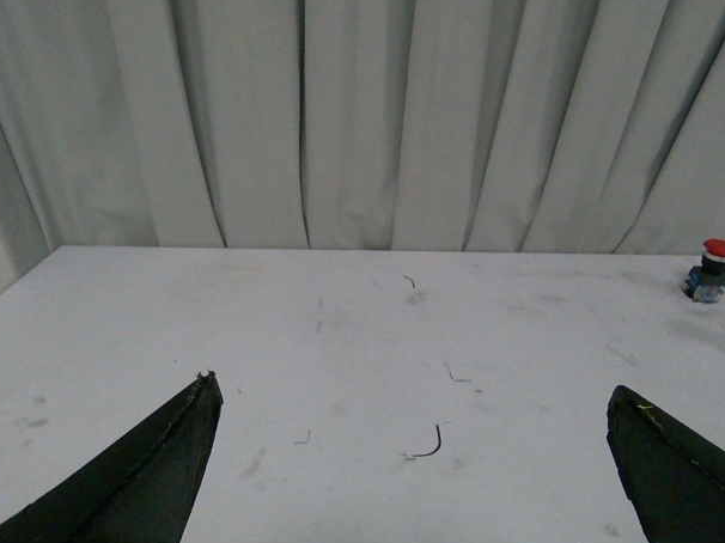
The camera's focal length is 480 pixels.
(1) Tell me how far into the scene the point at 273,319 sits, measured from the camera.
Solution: 55.4 cm.
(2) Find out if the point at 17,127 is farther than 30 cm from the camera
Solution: Yes.
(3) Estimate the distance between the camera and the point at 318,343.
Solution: 51.9 cm.
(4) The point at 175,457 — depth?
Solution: 8.0 cm.
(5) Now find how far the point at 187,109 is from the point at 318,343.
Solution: 32.4 cm.
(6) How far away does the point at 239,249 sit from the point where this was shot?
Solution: 70.4 cm.
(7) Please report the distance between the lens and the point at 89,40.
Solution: 54.6 cm.
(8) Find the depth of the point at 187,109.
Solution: 57.6 cm.
